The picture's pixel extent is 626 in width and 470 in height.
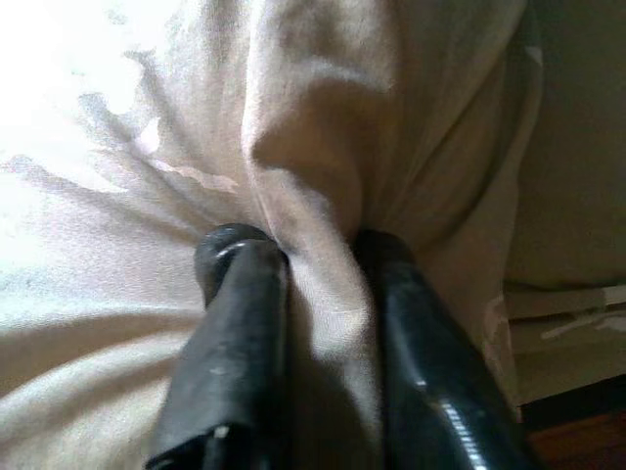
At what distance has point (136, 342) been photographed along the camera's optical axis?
0.091 metres

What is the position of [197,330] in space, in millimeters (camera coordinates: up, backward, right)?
(-17, -67, -20)

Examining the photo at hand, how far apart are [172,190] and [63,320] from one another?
1.55 inches

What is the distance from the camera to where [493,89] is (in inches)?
4.02

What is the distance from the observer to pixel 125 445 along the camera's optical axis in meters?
0.079

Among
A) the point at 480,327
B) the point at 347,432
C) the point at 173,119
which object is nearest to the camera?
the point at 347,432

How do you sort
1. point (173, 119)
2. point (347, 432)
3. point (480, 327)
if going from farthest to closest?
point (480, 327) → point (173, 119) → point (347, 432)

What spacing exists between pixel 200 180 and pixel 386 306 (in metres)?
0.055

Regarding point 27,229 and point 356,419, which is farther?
point 27,229

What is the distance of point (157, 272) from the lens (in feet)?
0.317

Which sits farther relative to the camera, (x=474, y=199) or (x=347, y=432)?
(x=474, y=199)

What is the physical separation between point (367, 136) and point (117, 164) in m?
0.063

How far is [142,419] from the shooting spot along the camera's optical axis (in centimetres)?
8.1

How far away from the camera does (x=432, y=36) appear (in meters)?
0.087

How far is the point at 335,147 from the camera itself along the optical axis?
7.8 cm

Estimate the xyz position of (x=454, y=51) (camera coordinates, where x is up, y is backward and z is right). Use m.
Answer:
(0.042, -0.092, 0.033)

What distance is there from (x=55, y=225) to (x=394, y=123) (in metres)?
0.086

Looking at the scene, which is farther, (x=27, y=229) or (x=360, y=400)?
(x=27, y=229)

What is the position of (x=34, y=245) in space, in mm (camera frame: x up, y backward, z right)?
(-4, -97, -69)

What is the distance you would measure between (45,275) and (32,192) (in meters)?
0.023

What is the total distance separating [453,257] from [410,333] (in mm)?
56

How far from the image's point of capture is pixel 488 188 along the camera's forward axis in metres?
0.114

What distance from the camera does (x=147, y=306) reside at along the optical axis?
0.094 metres
